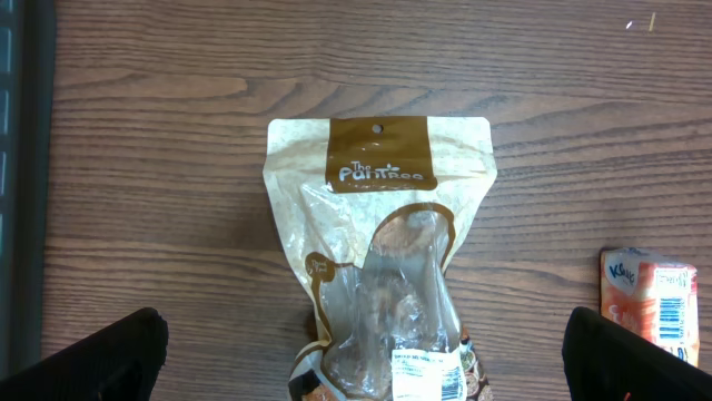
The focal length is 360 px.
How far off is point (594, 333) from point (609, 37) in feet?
0.896

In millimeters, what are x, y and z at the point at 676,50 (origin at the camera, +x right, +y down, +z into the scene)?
(231, -108, 258)

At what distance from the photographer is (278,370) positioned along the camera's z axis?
0.853ft

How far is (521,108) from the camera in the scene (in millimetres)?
259

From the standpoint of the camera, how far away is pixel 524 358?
0.260 metres

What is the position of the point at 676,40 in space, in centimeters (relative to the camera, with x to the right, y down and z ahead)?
(23.1, -11.5, 25.8)

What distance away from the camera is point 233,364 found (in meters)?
0.260

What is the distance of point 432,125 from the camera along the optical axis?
0.835 ft

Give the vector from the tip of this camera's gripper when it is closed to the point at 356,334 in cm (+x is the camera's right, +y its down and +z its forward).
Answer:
(0.1, 5.3, 13.9)

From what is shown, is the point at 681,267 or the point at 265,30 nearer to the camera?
the point at 681,267

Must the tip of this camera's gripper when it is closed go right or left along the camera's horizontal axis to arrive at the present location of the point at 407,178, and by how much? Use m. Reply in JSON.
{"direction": "right", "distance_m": 0.033}

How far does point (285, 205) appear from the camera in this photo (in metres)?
0.237

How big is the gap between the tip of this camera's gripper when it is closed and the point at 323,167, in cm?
14.8

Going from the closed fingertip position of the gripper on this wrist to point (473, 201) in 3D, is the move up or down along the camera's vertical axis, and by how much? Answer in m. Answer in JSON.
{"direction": "up", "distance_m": 0.034}

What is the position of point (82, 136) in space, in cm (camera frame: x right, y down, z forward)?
(-19.8, -4.7, 25.9)

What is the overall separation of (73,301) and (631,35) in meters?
0.447

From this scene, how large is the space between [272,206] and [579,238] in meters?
0.219

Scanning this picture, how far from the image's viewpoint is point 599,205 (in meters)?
0.259

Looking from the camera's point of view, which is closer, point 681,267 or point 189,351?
point 681,267

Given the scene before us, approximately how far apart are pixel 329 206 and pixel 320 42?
12.1 cm

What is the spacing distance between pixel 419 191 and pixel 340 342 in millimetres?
111

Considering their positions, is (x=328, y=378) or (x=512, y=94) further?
(x=512, y=94)

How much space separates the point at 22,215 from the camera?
0.243 metres

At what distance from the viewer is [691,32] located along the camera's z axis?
0.258 meters

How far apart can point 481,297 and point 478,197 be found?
0.075 metres
